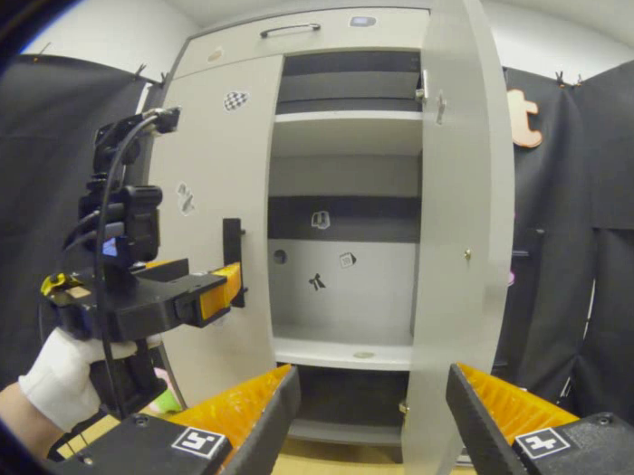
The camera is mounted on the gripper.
<question>What's the distance to the spot at pixel (168, 224) from the camera position, in centimeters? No need to be exact. Answer in JSON.</question>
<answer>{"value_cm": 15}</answer>
<question>I want to know how far the spot at pixel (582, 323) is from the spot at pixel (168, 224). Use centimeters. No need to be exact. Answer in JSON.</question>
<answer>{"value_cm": 44}</answer>
<question>is the spot at pixel (237, 156) closer than 30 centimetres to the camera
Answer in JSON.</question>
<answer>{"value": true}</answer>
<question>How far is the spot at pixel (183, 366) from the spot at pixel (552, 270), in centimeters? No need to be exact. Answer in JSON.</question>
<answer>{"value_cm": 38}</answer>
<question>Please report the distance between the lens and the spot at pixel (312, 346). Use centimeters. No need to be exact. Answer in JSON.</question>
<answer>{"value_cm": 17}</answer>
<question>I need to know which of the spot at pixel (278, 85) and the spot at pixel (582, 323) is farther from the camera. Answer in JSON.</question>
<answer>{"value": "spot at pixel (582, 323)"}</answer>
<question>Is the spot at pixel (183, 366) nearer than 6 centimetres to the camera or not? Answer in JSON.</question>
<answer>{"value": false}</answer>
